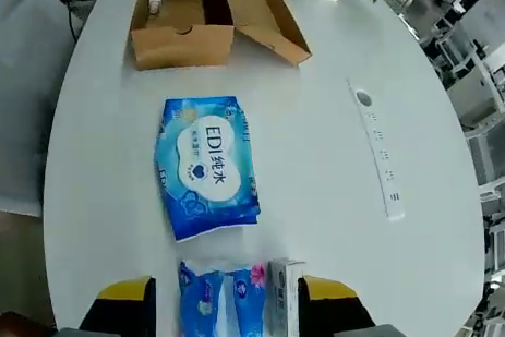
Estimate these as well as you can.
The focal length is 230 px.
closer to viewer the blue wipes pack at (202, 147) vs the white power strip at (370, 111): The blue wipes pack
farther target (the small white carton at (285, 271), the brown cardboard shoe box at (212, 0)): The brown cardboard shoe box
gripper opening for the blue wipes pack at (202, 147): 115 mm
